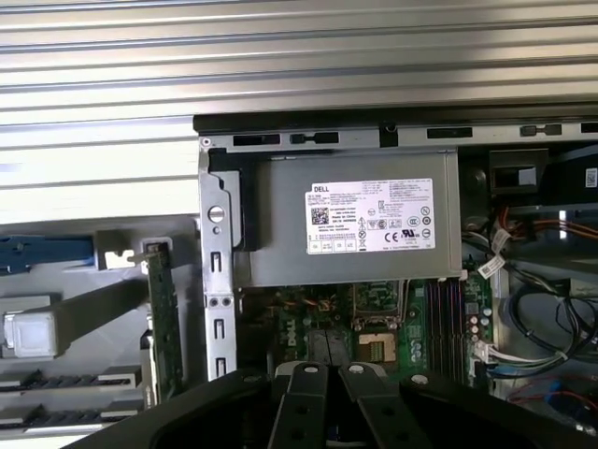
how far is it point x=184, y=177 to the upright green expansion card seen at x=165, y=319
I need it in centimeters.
Approximately 14.2 centimeters.
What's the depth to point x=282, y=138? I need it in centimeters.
Approximately 21.0 centimeters.
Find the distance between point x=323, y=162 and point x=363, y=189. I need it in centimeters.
Roughly 2.9 centimeters in a straight line.
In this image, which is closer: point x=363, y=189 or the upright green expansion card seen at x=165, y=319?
It looks like point x=363, y=189 is nearer.
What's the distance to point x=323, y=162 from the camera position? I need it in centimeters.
Estimated at 22.1 centimeters.
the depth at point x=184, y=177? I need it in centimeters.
About 37.5 centimeters.
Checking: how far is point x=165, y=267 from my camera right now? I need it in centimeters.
Around 33.2 centimeters.
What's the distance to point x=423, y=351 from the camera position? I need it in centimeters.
Approximately 36.8 centimeters.
